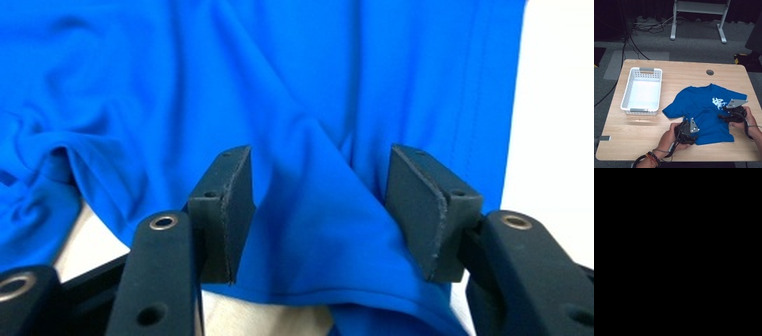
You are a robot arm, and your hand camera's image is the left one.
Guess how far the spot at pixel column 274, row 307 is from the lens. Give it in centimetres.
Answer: Approximately 12.1 cm.
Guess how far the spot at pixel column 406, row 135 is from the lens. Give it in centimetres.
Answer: Approximately 14.1 cm.
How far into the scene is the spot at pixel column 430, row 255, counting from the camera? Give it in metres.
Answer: Approximately 0.083 m.
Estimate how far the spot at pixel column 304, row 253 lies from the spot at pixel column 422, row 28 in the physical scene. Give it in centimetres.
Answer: Approximately 12.4 cm.
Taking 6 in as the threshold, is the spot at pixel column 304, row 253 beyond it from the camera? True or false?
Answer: False.
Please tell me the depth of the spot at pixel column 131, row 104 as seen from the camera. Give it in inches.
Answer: Approximately 6.9 in.
